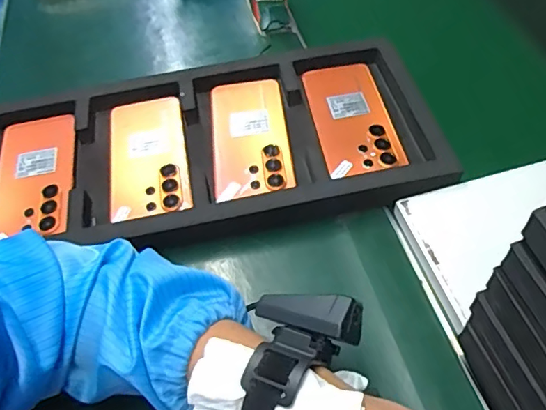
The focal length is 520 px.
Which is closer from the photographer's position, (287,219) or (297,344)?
(297,344)

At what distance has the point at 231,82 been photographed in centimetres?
59.0

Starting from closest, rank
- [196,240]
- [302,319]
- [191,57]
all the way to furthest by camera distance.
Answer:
[302,319], [196,240], [191,57]

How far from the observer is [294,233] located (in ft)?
1.592

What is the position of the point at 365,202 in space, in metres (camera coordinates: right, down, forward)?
(0.086, -0.002, 0.479)

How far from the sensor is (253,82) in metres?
0.585

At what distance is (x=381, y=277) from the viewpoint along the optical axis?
0.450 m

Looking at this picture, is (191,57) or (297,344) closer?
(297,344)

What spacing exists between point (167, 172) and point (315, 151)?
148 mm

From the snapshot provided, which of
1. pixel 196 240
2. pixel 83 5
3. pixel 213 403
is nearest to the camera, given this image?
pixel 213 403

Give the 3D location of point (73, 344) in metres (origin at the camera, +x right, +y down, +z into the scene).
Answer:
(-0.137, 0.096, 0.358)

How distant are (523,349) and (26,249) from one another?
1.103 feet

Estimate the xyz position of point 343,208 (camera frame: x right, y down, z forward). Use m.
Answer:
(0.066, 0.003, 0.481)

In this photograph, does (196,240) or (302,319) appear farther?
(196,240)

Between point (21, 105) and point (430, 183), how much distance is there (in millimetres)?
444

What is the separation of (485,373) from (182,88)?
408 mm

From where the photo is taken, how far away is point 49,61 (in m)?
0.692

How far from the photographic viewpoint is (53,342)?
13.74 inches

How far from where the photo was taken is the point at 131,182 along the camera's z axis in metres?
0.507

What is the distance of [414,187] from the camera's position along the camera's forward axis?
471 millimetres

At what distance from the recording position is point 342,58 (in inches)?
23.10

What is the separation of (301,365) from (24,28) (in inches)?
26.77

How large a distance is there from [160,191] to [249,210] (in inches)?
3.66
